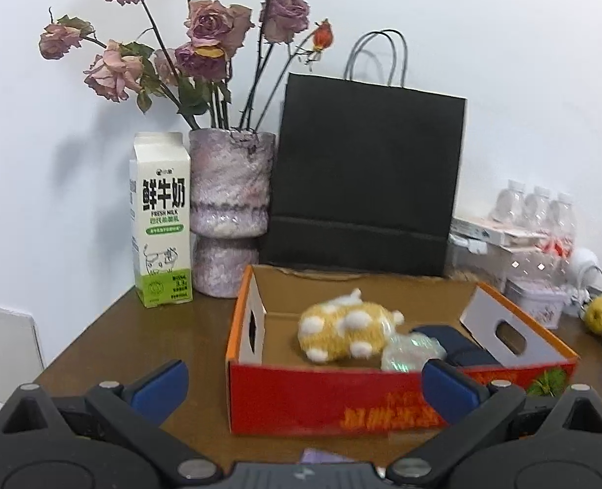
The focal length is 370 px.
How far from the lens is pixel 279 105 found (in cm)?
56.8

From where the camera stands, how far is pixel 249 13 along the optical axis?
362 mm

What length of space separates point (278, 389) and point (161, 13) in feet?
2.100

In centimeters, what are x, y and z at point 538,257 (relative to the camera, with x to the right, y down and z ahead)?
(43.2, 1.6, 56.6)

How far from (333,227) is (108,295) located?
476 mm

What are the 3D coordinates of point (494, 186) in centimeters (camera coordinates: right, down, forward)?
(35.0, -11.1, 59.5)

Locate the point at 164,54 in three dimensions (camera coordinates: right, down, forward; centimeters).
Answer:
(-19.5, -27.7, 45.2)

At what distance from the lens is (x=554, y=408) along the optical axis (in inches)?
2.71

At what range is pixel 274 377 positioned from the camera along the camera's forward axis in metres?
0.244

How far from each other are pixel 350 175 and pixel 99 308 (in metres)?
0.560

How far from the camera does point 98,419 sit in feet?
0.244

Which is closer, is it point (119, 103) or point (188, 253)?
point (188, 253)

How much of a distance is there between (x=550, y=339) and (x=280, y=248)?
1.200 feet

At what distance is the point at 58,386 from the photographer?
0.279m

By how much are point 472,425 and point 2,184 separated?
2.951 feet

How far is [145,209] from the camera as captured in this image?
0.441 metres

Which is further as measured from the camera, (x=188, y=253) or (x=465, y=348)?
(x=188, y=253)

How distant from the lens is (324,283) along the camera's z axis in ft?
1.543

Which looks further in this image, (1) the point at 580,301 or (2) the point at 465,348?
(1) the point at 580,301

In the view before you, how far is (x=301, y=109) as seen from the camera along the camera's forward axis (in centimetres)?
47.4

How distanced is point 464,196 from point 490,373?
0.417 meters

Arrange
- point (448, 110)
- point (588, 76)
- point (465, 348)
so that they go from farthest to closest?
point (588, 76)
point (448, 110)
point (465, 348)

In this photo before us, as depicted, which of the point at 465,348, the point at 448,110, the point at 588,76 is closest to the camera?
the point at 465,348
